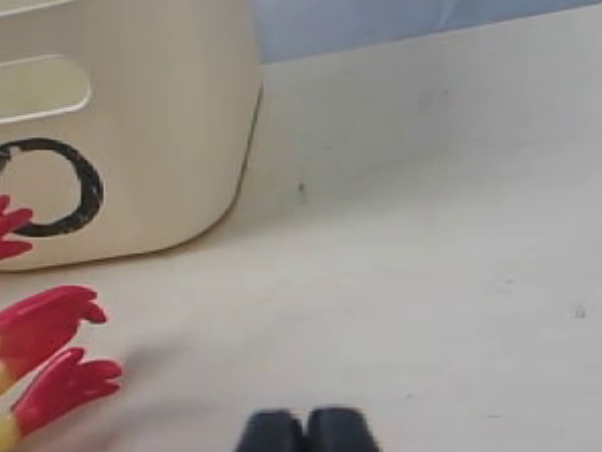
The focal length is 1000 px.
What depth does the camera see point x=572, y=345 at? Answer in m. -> approximately 0.389 metres
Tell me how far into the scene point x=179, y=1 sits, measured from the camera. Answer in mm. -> approximately 465 millimetres
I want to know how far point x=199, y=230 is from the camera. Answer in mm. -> approximately 512 millimetres
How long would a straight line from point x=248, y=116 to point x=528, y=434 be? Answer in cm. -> approximately 29.3 centimetres
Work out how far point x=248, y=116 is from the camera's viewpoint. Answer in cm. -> approximately 58.8 centimetres
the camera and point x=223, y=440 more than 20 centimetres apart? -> yes
